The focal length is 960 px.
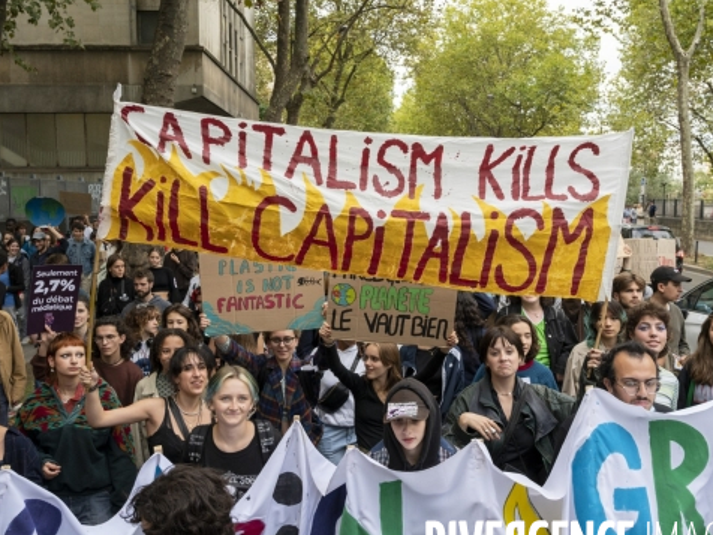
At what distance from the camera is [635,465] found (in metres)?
4.35

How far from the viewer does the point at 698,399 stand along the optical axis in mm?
5330

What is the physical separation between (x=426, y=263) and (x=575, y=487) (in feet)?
5.15

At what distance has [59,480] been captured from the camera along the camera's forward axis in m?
4.83

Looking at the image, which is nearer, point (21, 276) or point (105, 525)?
point (105, 525)

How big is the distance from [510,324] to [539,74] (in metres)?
47.1

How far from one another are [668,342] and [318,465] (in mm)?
3545

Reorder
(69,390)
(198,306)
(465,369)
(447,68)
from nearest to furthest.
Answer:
1. (69,390)
2. (465,369)
3. (198,306)
4. (447,68)

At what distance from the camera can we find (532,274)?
525 centimetres

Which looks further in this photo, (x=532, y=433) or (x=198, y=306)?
(x=198, y=306)

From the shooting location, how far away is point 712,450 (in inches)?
173

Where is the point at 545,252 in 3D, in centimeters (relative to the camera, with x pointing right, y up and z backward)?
(104, 8, -525)

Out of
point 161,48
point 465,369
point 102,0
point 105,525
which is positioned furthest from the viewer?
point 102,0

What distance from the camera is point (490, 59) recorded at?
52.8 metres

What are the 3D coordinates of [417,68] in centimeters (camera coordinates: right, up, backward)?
(243, 796, -3839)

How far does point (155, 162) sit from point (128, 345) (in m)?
1.59

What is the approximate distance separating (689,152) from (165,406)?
79.1 feet

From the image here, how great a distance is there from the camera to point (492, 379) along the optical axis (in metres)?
5.03

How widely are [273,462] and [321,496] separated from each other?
0.27 meters

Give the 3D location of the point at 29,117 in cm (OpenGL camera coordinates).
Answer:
(-989, 453, -2913)

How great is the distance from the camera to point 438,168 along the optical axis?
5390mm

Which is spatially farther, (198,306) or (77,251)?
(77,251)

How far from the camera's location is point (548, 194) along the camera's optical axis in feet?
17.4
